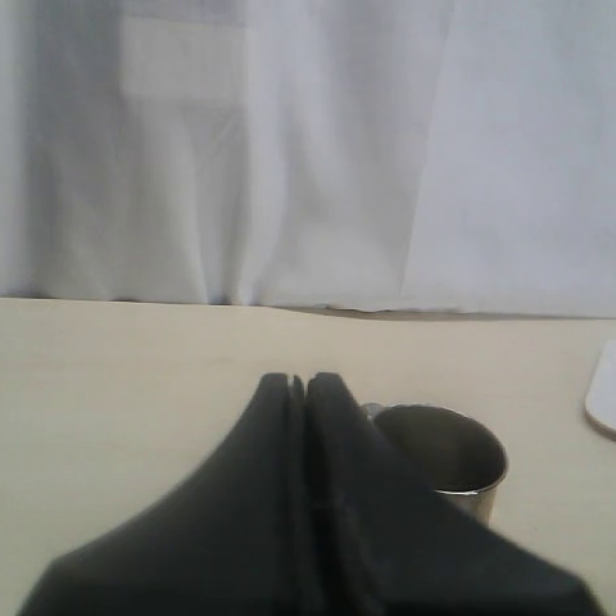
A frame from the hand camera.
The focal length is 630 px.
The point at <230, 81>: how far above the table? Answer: 9.7 in
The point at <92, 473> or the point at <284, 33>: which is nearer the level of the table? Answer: the point at <92, 473>
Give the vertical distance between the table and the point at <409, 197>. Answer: 5.6 in
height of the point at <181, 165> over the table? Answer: 6.3 in
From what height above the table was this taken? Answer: 11.9 in
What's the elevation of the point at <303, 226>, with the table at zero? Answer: 4.0 in
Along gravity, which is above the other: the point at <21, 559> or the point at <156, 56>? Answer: the point at <156, 56>
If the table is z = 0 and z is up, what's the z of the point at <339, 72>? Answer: 10.4 in
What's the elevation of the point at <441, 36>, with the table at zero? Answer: 11.9 in
